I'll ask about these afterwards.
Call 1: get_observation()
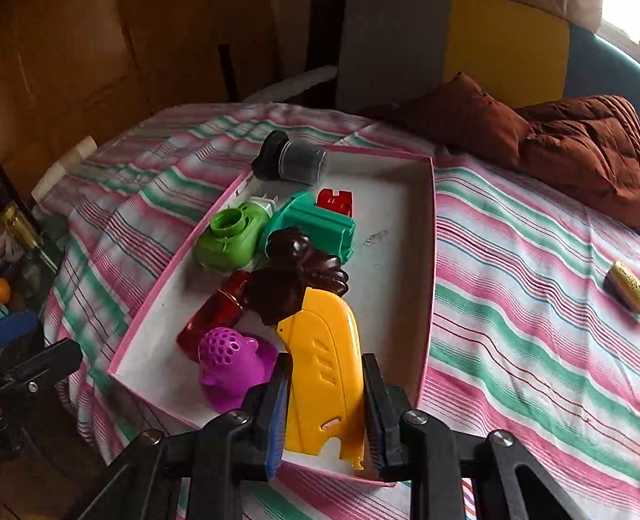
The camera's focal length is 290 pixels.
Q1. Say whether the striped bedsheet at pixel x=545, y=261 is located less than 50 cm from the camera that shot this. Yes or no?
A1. Yes

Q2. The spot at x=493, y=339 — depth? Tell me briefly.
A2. Somewhere near 17.2 cm.

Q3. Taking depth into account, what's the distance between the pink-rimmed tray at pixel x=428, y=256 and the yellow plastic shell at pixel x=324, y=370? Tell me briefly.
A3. ~14.0 cm

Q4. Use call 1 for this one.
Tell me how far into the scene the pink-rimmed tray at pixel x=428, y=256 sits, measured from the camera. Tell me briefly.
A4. The camera is 20.6 cm from the pink-rimmed tray at pixel x=428, y=256.

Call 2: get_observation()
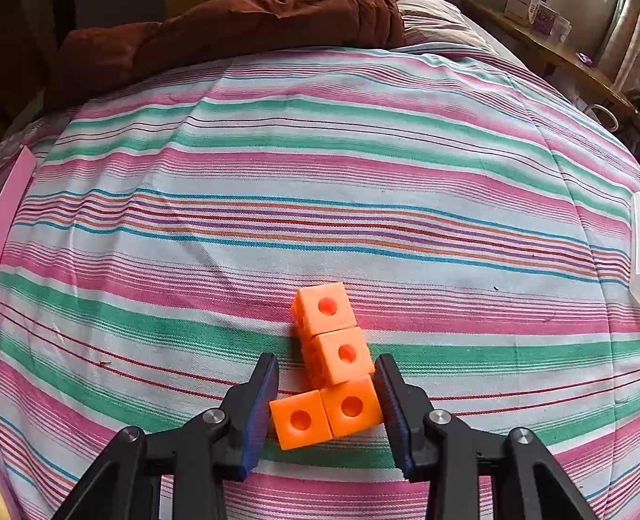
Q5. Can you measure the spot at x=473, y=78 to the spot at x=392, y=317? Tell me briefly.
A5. Close to 30.3 cm.

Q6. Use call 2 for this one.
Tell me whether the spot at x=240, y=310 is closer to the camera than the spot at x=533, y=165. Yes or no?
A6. Yes

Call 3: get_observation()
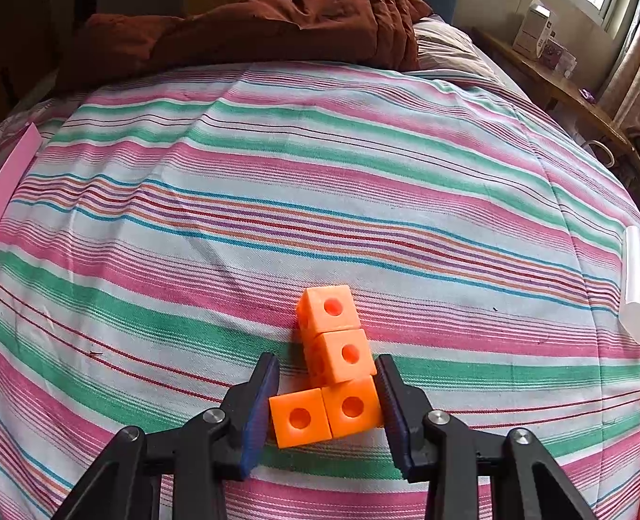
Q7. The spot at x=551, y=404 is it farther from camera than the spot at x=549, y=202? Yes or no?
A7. No

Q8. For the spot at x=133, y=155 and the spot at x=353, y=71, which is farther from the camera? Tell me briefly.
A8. I'd go with the spot at x=353, y=71.

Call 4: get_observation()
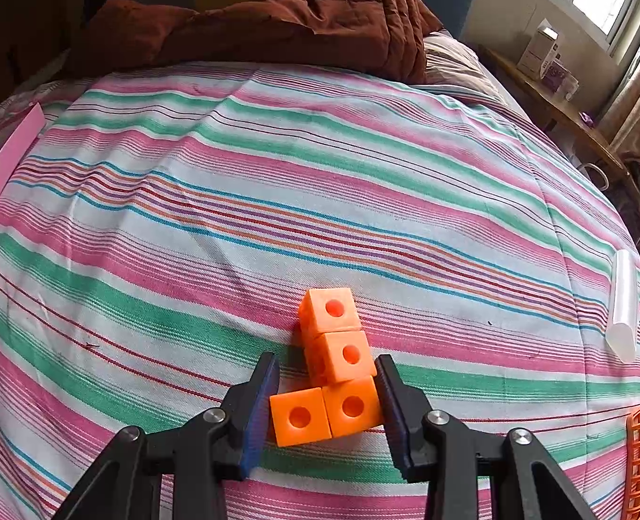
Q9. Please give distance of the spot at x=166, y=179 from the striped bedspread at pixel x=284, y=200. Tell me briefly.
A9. Roughly 7.9 cm.

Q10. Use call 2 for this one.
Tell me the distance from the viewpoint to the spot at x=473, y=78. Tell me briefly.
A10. Approximately 25.3 cm.

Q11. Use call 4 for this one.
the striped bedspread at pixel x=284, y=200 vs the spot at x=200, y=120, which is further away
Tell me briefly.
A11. It's the spot at x=200, y=120.

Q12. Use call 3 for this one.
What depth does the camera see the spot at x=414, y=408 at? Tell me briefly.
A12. The spot at x=414, y=408 sits about 8.0 cm away.

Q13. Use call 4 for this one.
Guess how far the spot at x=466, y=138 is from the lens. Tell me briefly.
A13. Close to 25.2 cm.

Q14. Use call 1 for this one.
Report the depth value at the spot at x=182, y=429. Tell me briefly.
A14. 15.0 cm.

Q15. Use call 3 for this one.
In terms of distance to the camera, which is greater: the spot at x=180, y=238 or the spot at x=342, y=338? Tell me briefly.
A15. Farther: the spot at x=180, y=238

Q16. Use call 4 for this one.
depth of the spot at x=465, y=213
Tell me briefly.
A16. Estimated at 19.3 cm.

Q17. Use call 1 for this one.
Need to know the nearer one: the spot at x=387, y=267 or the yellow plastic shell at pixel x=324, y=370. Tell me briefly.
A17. The yellow plastic shell at pixel x=324, y=370 sits closer.

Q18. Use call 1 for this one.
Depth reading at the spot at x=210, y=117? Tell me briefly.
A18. It's about 56.3 cm away.

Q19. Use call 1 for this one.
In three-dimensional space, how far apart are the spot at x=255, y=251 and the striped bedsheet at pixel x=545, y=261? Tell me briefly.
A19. Around 27.0 cm.

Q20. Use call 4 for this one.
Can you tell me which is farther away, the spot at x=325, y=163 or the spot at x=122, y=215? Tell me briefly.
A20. That would be the spot at x=325, y=163.

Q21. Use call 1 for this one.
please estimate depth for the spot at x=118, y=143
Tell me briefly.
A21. Maybe 60.2 cm.

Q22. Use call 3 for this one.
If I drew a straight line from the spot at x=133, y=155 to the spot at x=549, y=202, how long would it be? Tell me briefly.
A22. It comes to 35.7 cm.

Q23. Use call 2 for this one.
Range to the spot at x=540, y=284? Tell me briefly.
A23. Somewhere near 14.0 cm.

